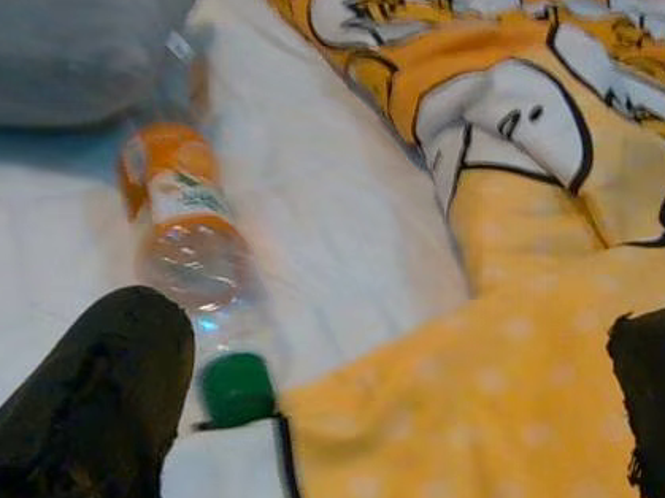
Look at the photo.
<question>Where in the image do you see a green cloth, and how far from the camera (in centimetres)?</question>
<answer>There isn't a green cloth in this view.</answer>
<question>How much farther away does pixel (434, 141) sit than pixel (165, 130)?</question>
<answer>My estimate is 5.2 centimeters.</answer>
<question>distance between pixel (91, 7) and pixel (175, 159)?</question>
<answer>Best guess: 10.8 centimeters.</answer>
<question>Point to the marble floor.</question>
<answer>The camera can't see the marble floor from here.</answer>
<question>Point to the bottle.</question>
<answer>(186, 251)</answer>
